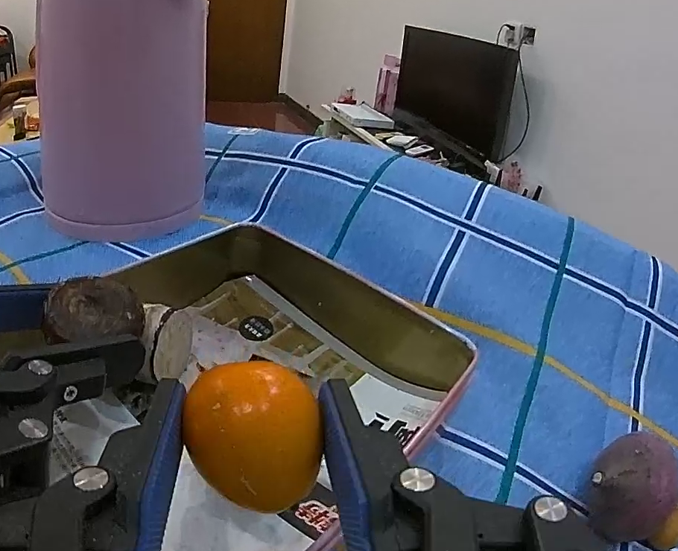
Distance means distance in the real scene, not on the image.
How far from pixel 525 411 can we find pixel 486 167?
58.68 inches

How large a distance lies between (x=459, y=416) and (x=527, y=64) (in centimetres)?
171.3

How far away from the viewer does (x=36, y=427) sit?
0.264 ft

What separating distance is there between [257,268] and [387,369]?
0.096 metres

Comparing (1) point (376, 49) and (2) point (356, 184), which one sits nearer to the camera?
(2) point (356, 184)

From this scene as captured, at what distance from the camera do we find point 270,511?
103 mm

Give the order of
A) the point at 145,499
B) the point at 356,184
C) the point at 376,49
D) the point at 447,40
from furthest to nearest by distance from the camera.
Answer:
1. the point at 376,49
2. the point at 447,40
3. the point at 356,184
4. the point at 145,499

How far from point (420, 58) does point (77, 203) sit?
1.978 metres

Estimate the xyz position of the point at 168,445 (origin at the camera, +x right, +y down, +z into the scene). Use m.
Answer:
(-0.036, 0.038, 0.090)

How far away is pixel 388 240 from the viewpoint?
1.026ft

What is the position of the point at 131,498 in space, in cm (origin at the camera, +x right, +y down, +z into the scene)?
(-3.6, 4.1, 6.9)

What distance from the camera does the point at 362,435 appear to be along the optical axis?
0.094 meters

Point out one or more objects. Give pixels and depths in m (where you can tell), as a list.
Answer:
- purple root [635,480]
- blue checked tablecloth [542,282]: 0.290 m
- orange [253,447]: 0.097 m

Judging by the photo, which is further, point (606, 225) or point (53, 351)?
point (606, 225)

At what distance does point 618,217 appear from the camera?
1.254m

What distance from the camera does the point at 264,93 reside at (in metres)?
4.149

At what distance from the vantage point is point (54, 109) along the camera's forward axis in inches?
10.17

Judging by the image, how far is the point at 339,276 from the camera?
0.232 meters
